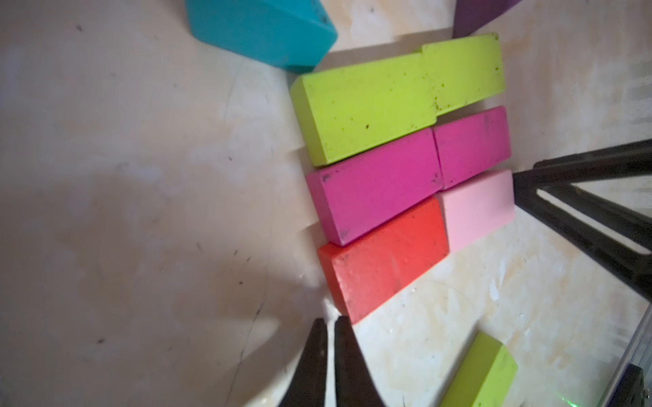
* **the bench at column 106, row 176 / the flat red wooden block at column 384, row 257 distance:** 9.9 centimetres
* **camera depth of the bench at column 106, row 176:** 6.8 centimetres
* **the flat red wooden block at column 384, row 257 distance from viewpoint:** 9.7 centimetres
* **deeper of the spot at pixel column 406, row 238 and the spot at pixel column 485, row 210:** the spot at pixel column 485, row 210
* **Euclidean distance the spot at pixel column 485, row 210 to the spot at pixel column 476, row 299:** 6.2 centimetres
* **which nearer the spot at pixel column 476, row 299 vs the spot at pixel column 584, row 130:** the spot at pixel column 476, row 299
* **camera-nearest of the spot at pixel column 77, row 332 and the spot at pixel column 345, row 36:** the spot at pixel column 77, row 332
